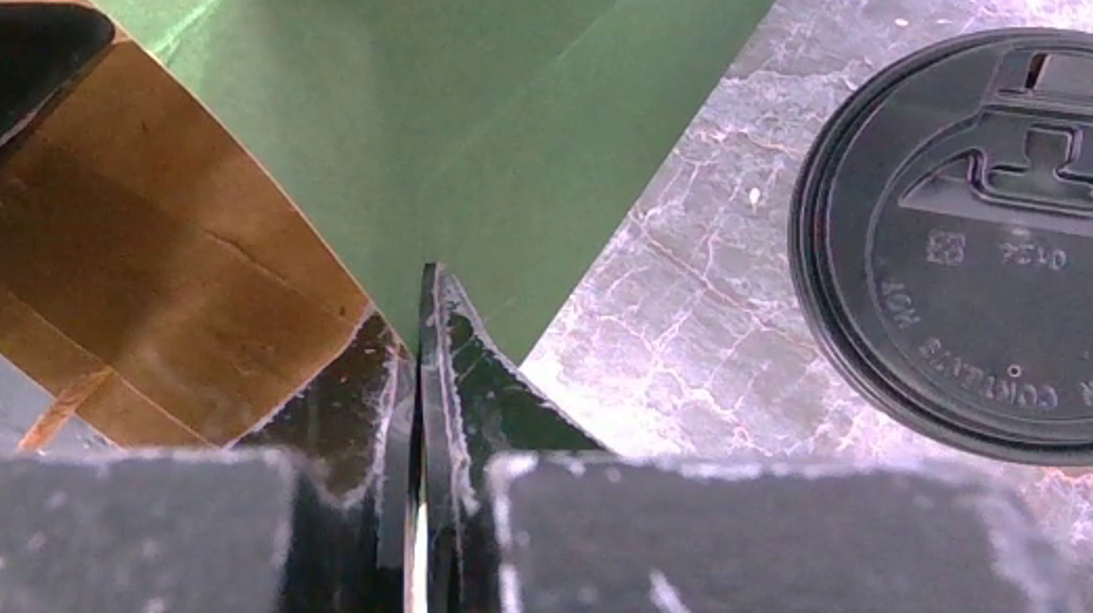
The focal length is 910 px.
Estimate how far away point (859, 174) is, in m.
0.19
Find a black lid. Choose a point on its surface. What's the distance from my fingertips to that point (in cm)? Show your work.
Where the fingertips would meet: pixel (421, 291), depth ≈ 15.0 cm
Black lid: pixel (1047, 239), depth ≈ 17.6 cm
Ahead = object depth − fingertip depth = 17.6 − 15.0 = 2.6 cm
Right of the fingertips ≈ 12.2 cm
Down from the fingertips ≈ -0.7 cm
Straight-line distance = √(ahead² + right² + down²) = √(2.6² + 12.2² + (-0.7)²) = 12.5 cm
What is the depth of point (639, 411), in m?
0.31
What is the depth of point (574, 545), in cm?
3.1
